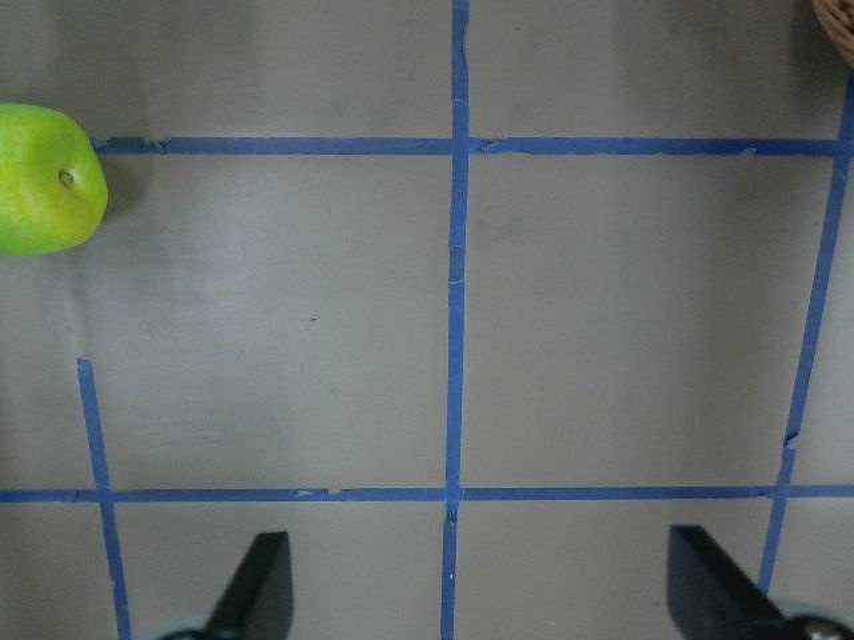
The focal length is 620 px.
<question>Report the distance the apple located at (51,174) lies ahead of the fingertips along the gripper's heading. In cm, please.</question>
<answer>17.2 centimeters</answer>
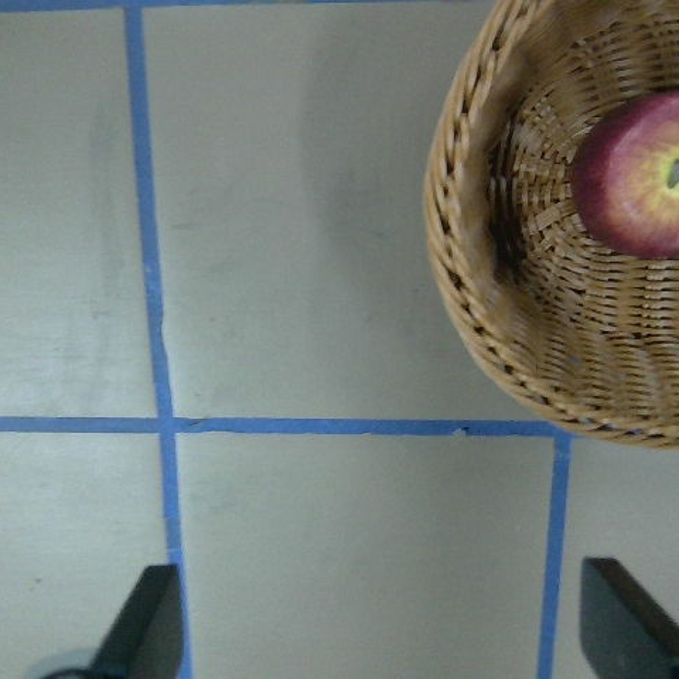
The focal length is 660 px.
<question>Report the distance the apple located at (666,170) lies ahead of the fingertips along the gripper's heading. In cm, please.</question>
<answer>12.7 centimeters</answer>
